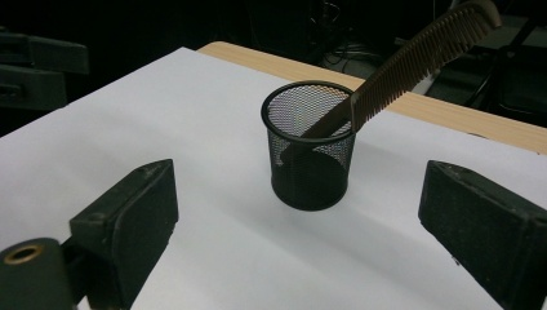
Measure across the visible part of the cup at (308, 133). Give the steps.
Real size: about 12.6 cm
Edge pixels: (305, 81), (313, 209)
Size in the image = sqrt((313 - 305)^2 + (209 - 81)^2) = 128 px
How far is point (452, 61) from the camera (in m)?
1.741
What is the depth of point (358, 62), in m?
1.780
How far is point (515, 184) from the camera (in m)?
0.290
